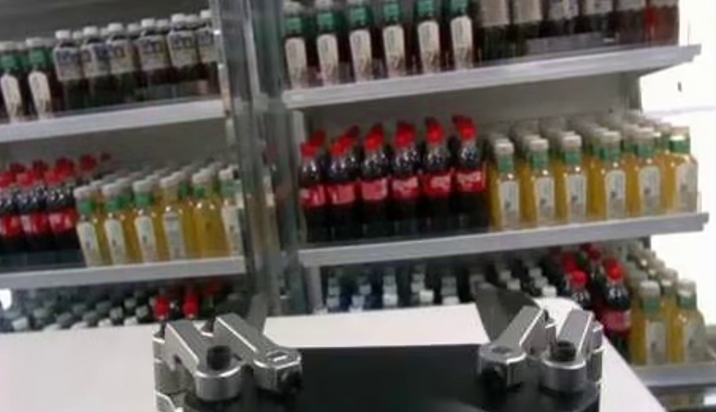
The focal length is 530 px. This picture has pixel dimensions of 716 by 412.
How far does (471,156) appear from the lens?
3.729 feet

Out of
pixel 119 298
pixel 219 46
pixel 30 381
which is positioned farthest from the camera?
pixel 119 298

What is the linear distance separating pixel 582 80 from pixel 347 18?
68.7 centimetres

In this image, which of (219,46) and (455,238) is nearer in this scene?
(219,46)

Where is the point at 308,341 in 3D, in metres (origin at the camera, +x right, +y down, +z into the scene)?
(-0.056, 0.151, 0.594)

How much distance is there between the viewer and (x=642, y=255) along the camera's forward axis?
1.279 m

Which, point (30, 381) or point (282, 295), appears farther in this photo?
point (282, 295)

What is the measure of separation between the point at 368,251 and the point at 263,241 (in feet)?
0.750

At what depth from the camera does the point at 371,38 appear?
3.802ft

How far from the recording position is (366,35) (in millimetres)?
1137

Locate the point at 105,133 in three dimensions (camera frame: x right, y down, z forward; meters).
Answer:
(-0.742, -0.212, 1.533)

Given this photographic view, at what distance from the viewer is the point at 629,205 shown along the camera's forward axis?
112.4 centimetres

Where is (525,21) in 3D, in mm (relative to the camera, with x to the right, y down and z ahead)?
(358, -395, 1105)

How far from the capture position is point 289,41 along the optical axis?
1140mm

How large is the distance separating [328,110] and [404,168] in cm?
40.3

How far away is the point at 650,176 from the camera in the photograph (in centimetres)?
109.4

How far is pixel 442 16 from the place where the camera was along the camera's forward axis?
1.140 metres

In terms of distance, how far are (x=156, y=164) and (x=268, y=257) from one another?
63.9 cm

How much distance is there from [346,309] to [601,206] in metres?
0.625

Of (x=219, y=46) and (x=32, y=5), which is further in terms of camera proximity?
(x=32, y=5)

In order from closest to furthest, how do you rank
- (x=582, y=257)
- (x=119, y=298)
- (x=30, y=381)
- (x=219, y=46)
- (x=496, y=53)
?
1. (x=30, y=381)
2. (x=219, y=46)
3. (x=496, y=53)
4. (x=582, y=257)
5. (x=119, y=298)

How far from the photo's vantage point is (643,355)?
113.2cm

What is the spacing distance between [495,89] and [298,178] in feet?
2.044
